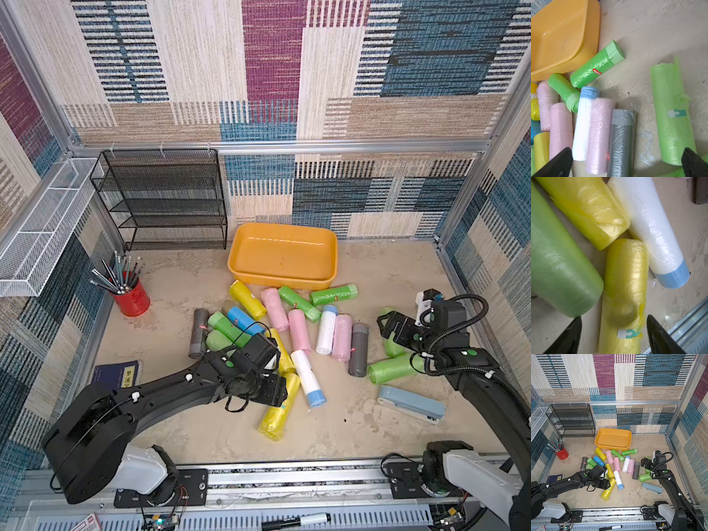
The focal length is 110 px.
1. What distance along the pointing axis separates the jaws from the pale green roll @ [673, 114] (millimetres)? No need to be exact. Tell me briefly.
Around 69 mm to go.
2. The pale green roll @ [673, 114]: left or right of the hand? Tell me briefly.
Right.
